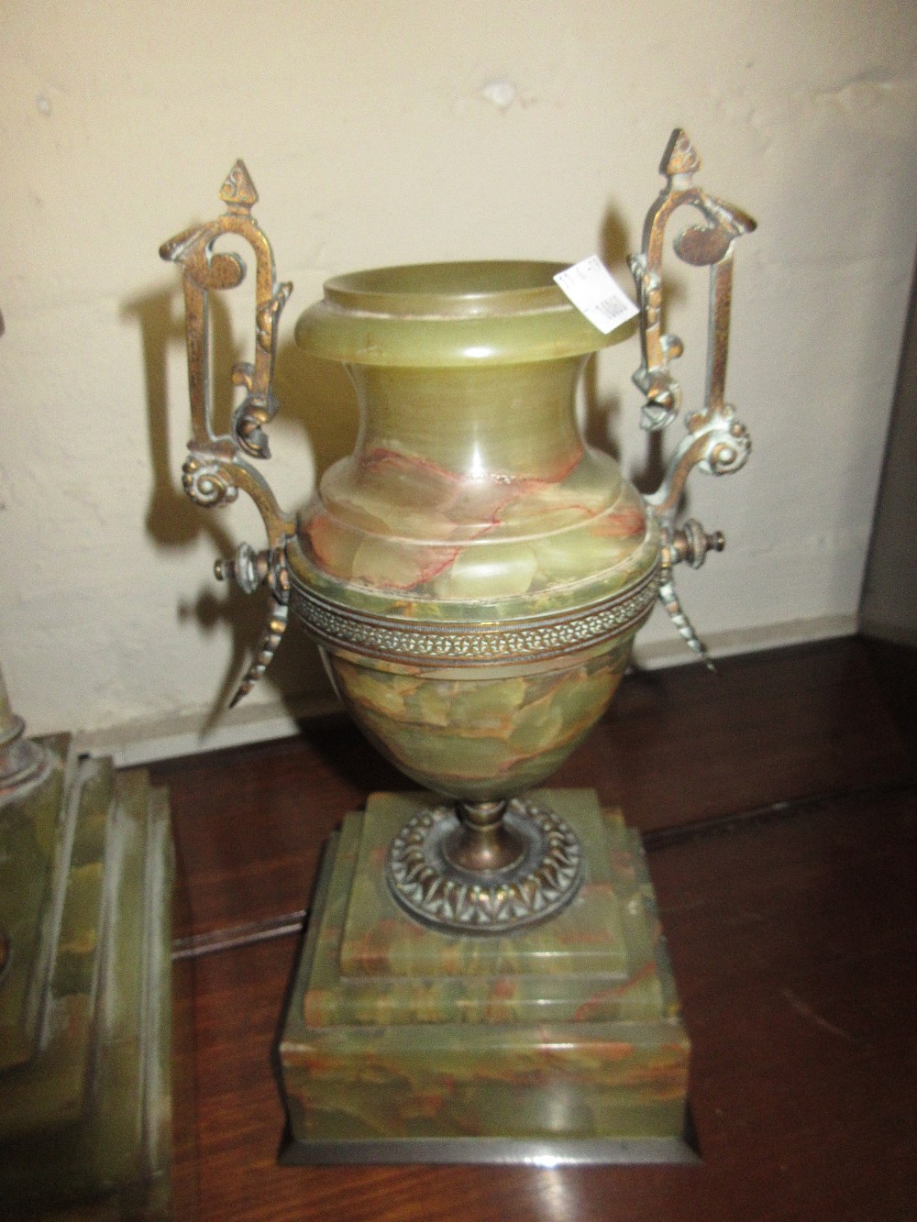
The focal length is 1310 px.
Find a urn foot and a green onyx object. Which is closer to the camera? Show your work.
Urn foot: at (486, 866), depth: about 53.6 cm
Green onyx object: at (476, 687), depth: about 43.4 cm
Compare the depths: 43.4 < 53.6
Closer to the camera: green onyx object
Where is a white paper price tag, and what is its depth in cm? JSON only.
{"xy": [596, 293], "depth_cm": 42.5}
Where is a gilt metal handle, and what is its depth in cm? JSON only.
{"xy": [251, 414], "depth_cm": 44.0}
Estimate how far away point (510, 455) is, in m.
0.438
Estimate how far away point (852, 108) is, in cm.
64.1
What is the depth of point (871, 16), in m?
0.625
